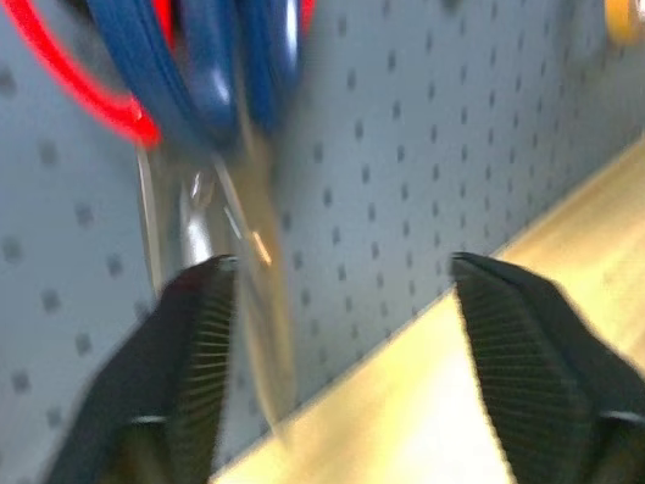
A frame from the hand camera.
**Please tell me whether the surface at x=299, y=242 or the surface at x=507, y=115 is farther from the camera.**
surface at x=507, y=115

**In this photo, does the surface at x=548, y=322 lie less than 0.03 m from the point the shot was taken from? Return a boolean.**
False

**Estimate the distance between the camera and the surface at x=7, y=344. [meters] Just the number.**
0.155

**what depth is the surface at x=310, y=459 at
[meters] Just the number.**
0.242

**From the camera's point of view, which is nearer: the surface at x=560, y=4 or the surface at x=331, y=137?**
surface at x=331, y=137

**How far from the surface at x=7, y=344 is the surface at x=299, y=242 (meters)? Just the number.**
0.117

